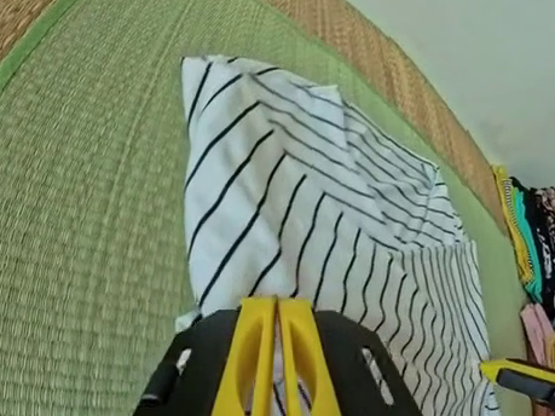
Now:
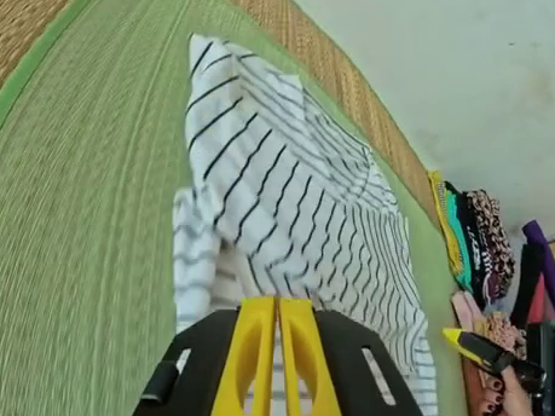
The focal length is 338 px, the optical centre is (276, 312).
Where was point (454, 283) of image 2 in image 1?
[523, 294]
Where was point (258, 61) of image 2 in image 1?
[281, 74]
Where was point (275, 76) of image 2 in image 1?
[305, 92]
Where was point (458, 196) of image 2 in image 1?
[526, 194]
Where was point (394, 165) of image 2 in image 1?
[456, 165]
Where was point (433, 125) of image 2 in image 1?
[497, 116]
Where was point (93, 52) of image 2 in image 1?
[50, 114]
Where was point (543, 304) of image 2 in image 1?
out of view
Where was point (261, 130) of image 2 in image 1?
[290, 169]
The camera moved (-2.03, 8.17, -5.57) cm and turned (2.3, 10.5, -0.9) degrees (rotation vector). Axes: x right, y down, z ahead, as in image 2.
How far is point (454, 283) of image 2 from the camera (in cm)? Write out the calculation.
Match in image 1: (523, 294)
Lens distortion: too large to triangulate
Estimated depth ≈ 92.5 cm
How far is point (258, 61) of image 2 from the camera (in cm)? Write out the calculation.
Match in image 1: (281, 74)
Lens distortion: too large to triangulate
Estimated depth ≈ 34.2 cm
